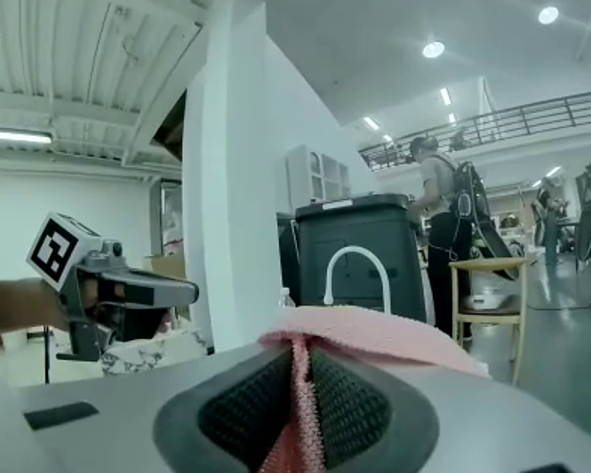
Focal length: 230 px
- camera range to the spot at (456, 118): 15.1 feet
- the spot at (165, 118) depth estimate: 7.2 feet
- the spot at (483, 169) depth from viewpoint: 14.6 feet
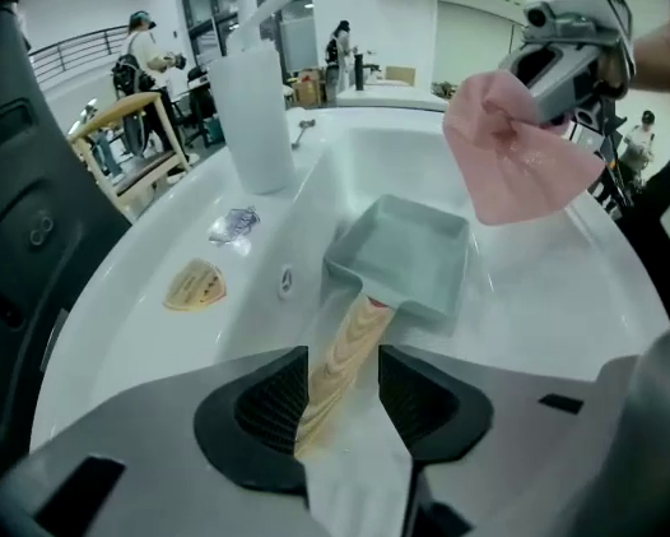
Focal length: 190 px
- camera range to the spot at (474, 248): 0.9 feet
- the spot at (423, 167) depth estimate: 0.9 feet
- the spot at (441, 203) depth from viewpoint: 1.0 feet
